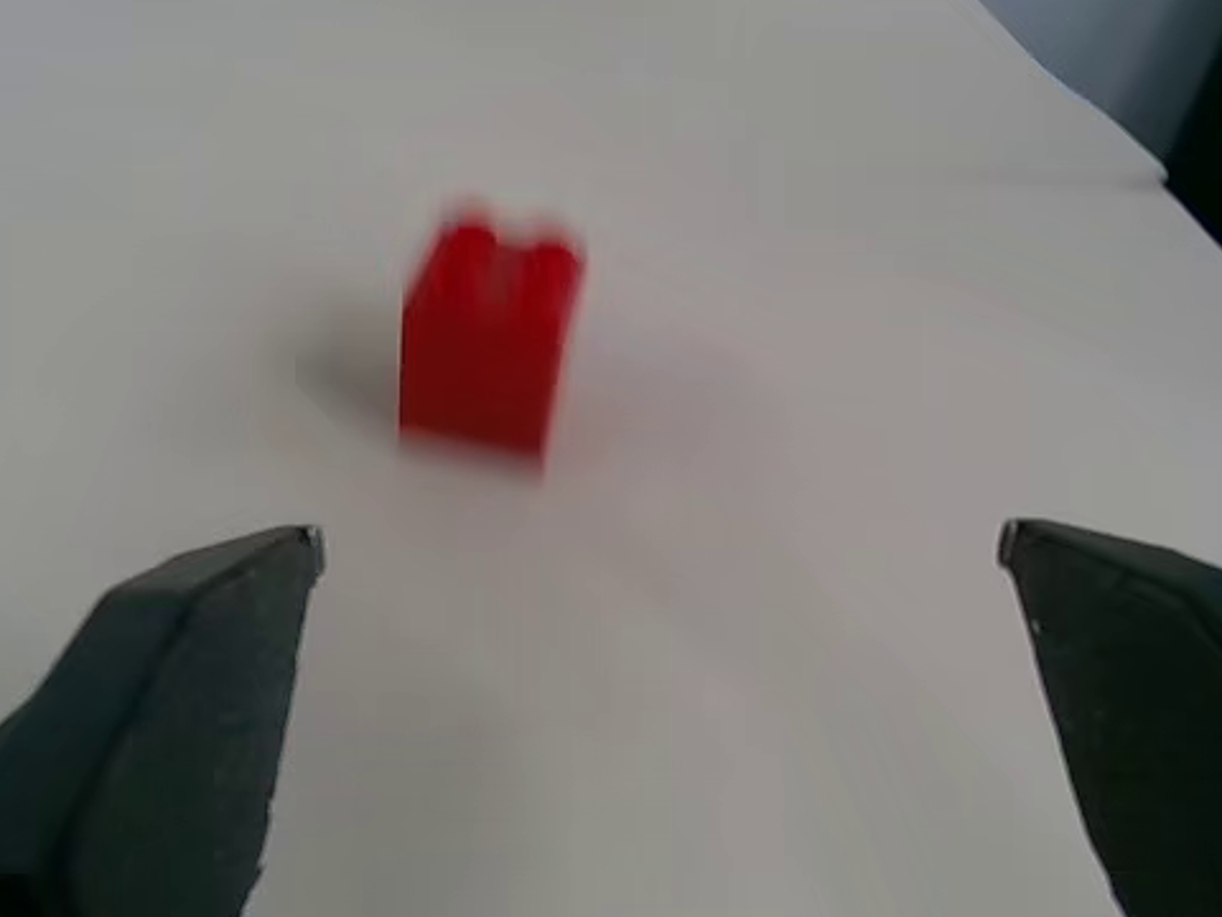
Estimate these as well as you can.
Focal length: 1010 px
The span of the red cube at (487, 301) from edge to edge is 1.2 in.
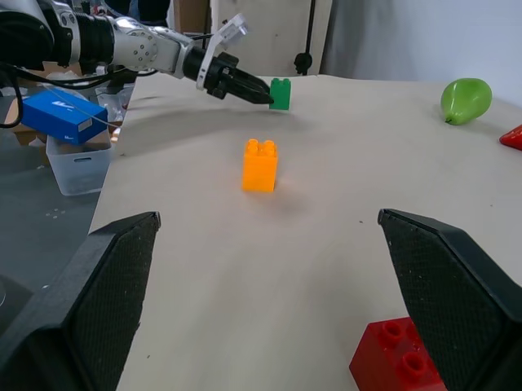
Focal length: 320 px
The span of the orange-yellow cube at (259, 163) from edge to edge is 1.2 in.
